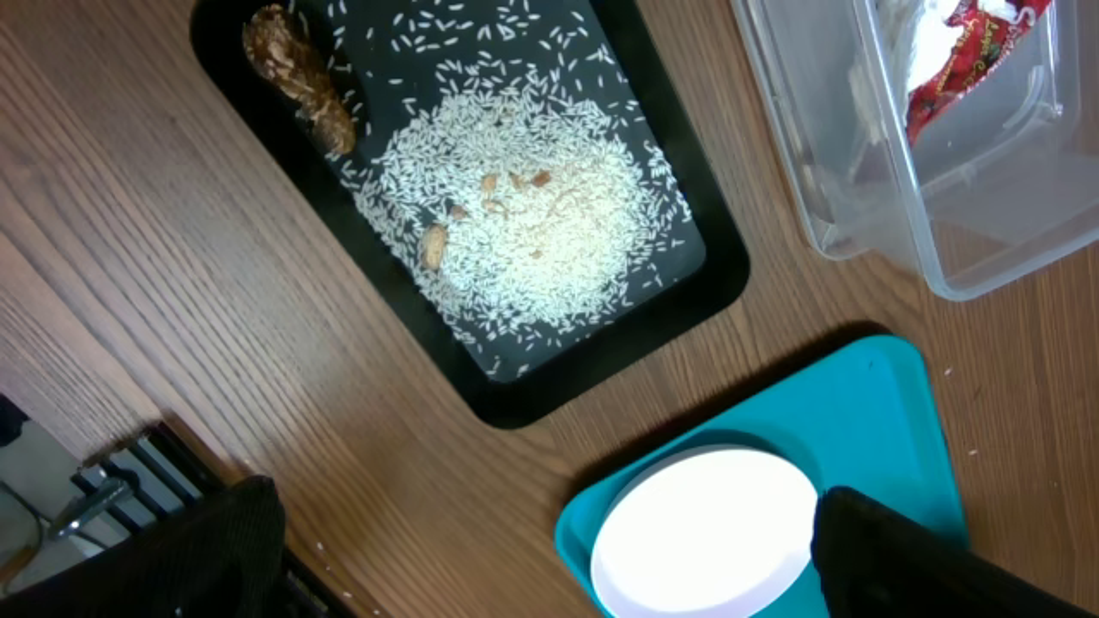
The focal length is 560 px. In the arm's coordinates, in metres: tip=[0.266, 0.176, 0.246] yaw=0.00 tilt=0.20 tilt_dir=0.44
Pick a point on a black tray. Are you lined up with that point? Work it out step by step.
Black tray: at (512, 404)
Spot straight below the gripper: (475, 215)
Gap right in the image ≈ 0.018 m
Gap up in the image ≈ -0.123 m
Image right, in the arm's axes = (cos(yaw), sin(yaw)) = (cos(0.00), sin(0.00)) = (1.000, 0.000)
Image up, in the arm's axes = (-sin(yaw), cos(yaw)) = (0.000, 1.000)
Move = gap right × image right + gap up × image up = 0.018 × (1.000, 0.000) + (-0.123) × (0.000, 1.000) = (0.018, -0.123) m
Goal = tip + move = (0.266, 0.176) + (0.018, -0.123) = (0.284, 0.053) m
Distance to move = √(0.018² + (-0.123)²) = 0.124 m
Lined up (within 0.02 m)? 0.124 ≥ 0.02, so no
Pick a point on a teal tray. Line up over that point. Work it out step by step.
Teal tray: at (845, 418)
Spot straight below the gripper: (475, 215)
Gap right in the image ≈ 0.279 m
Gap up in the image ≈ -0.166 m
Image right, in the arm's axes = (cos(yaw), sin(yaw)) = (cos(0.00), sin(0.00)) = (1.000, 0.000)
Image up, in the arm's axes = (-sin(yaw), cos(yaw)) = (0.000, 1.000)
Move = gap right × image right + gap up × image up = 0.279 × (1.000, 0.000) + (-0.166) × (0.000, 1.000) = (0.279, -0.166) m
Goal = tip + move = (0.266, 0.176) + (0.279, -0.166) = (0.545, 0.010) m
Distance to move = √(0.279² + (-0.166)²) = 0.325 m
Already lined up (within 0.02 m)? 0.325 ≥ 0.02, so no
